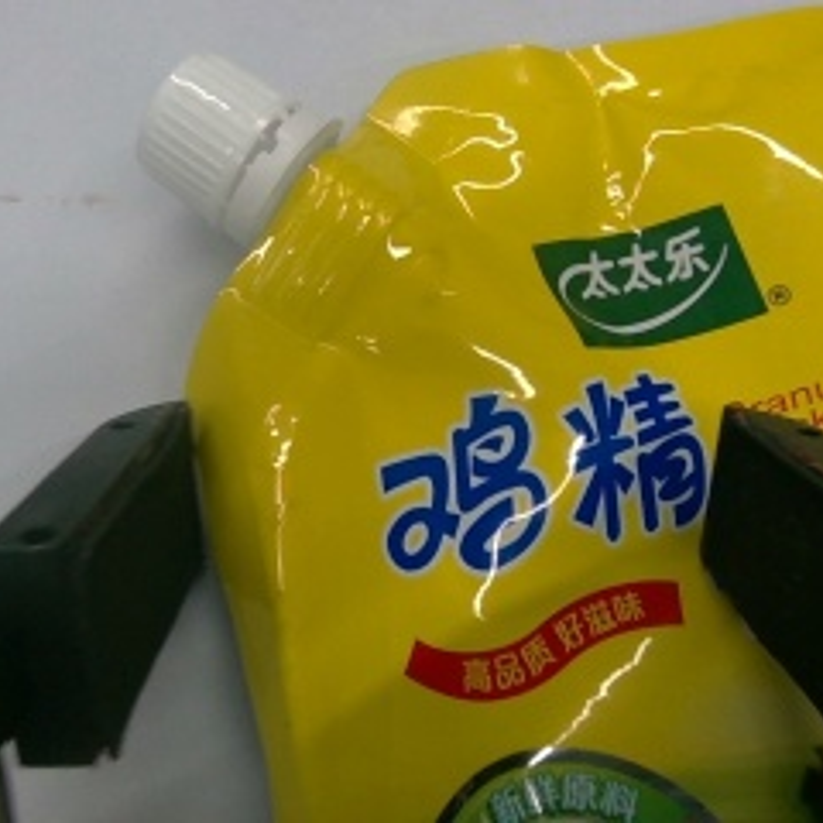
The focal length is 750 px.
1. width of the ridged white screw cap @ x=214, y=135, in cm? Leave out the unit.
2.3
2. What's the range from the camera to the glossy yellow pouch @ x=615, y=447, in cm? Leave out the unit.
10.2
